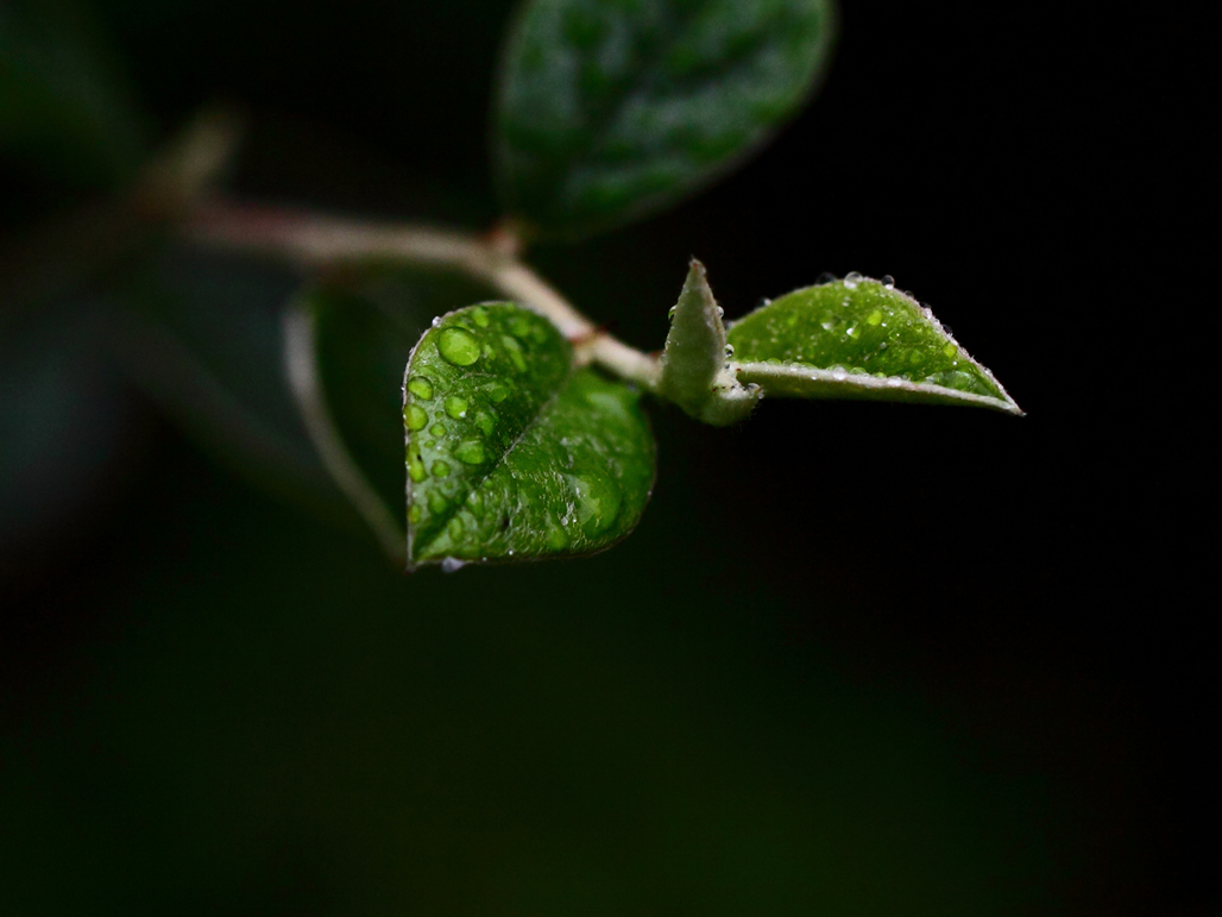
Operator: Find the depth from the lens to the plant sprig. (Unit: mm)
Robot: Close to 98 mm.
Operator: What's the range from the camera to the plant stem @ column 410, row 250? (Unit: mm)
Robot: It's 95 mm away.
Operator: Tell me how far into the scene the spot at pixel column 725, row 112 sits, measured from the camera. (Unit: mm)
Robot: The depth is 97 mm.
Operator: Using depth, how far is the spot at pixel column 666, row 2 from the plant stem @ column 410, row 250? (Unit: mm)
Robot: 17 mm
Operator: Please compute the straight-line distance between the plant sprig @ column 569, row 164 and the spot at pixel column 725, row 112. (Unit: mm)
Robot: Somewhere around 8 mm.
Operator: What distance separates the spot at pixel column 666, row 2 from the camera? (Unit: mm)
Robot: 98 mm or so.
